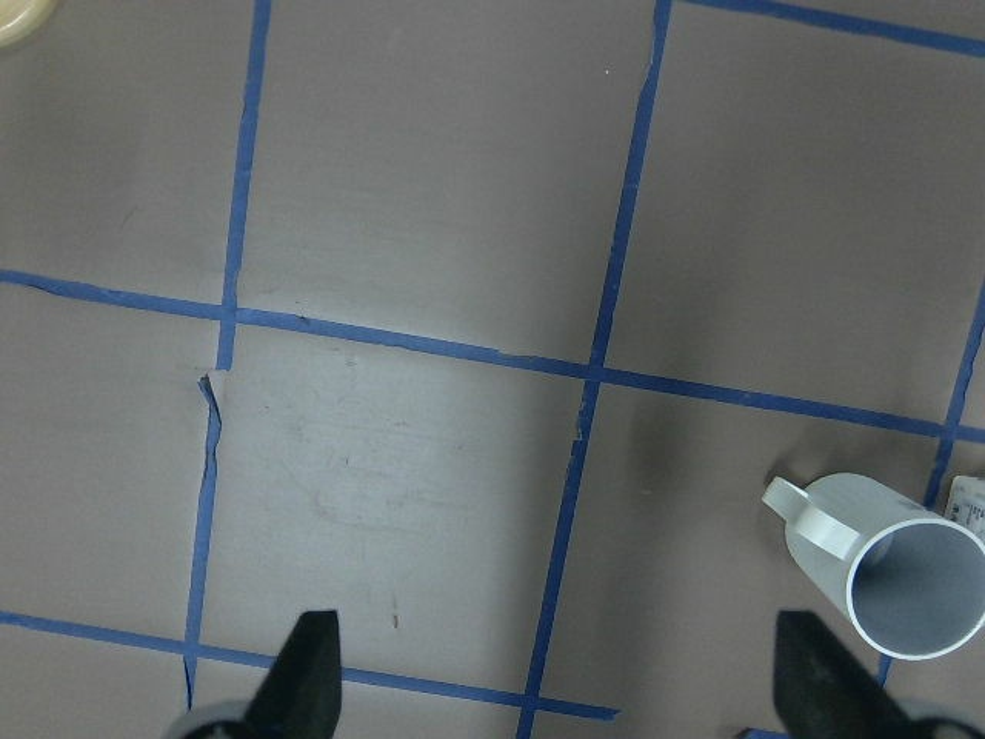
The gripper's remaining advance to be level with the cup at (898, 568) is 11.5 inches.
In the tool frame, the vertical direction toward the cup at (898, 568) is down.
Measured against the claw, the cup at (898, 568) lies right.
